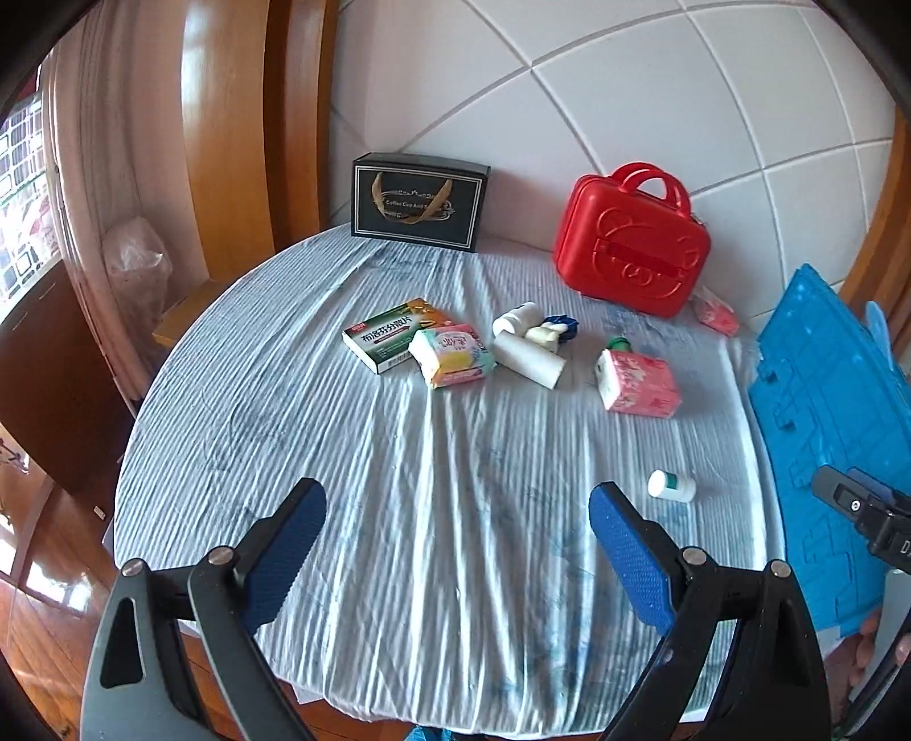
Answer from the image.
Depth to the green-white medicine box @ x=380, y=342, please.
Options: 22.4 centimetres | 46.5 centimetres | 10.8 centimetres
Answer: 46.5 centimetres
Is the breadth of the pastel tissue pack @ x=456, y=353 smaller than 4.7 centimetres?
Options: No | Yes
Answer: No
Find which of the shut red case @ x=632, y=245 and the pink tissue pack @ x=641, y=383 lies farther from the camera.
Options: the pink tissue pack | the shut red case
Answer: the shut red case
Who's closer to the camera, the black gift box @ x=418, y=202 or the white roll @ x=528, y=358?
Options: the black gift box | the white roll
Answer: the white roll
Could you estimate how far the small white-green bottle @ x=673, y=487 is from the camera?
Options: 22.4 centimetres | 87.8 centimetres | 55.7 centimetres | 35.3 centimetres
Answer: 35.3 centimetres
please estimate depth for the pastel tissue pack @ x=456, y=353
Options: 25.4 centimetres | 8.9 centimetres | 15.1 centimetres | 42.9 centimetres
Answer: 42.9 centimetres
